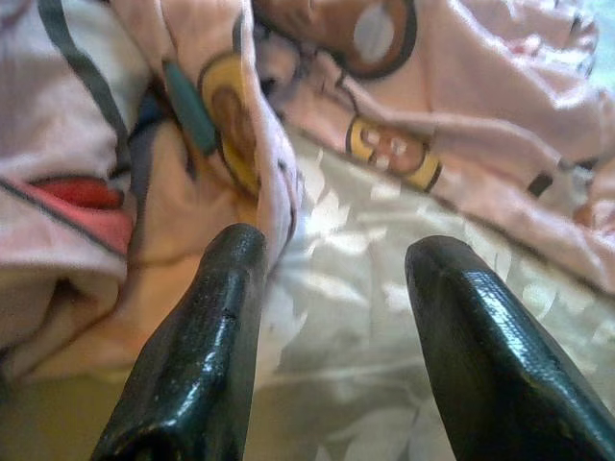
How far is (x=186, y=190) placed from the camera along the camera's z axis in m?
0.195

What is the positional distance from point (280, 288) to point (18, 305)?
111mm

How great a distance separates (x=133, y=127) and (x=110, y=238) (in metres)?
0.066

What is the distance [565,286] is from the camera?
0.237 meters

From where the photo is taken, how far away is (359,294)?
0.212 m

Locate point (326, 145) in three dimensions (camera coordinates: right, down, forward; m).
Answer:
(0.014, -0.063, 0.282)

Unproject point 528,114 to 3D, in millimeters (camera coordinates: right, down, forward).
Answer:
(161, -85, 276)

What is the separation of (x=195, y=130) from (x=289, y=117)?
0.347ft

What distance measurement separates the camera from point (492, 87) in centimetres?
28.4

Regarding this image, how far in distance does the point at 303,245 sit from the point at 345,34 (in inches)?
7.01

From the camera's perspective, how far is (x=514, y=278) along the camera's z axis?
0.235 meters

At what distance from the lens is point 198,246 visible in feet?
0.598

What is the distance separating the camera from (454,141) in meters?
0.279

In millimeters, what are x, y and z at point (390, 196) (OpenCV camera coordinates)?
(56, -24, 261)

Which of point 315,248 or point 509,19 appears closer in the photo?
point 315,248

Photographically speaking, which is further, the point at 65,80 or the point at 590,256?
the point at 590,256

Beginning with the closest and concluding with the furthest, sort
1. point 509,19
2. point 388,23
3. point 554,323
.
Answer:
point 554,323 → point 388,23 → point 509,19

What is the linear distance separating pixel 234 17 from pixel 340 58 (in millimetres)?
149

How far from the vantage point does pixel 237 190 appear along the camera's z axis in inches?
8.20

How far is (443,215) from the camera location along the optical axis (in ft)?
0.840

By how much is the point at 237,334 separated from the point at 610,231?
0.288m

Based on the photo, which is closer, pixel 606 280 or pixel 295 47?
pixel 606 280

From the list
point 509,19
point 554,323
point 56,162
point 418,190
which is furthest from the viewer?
point 509,19
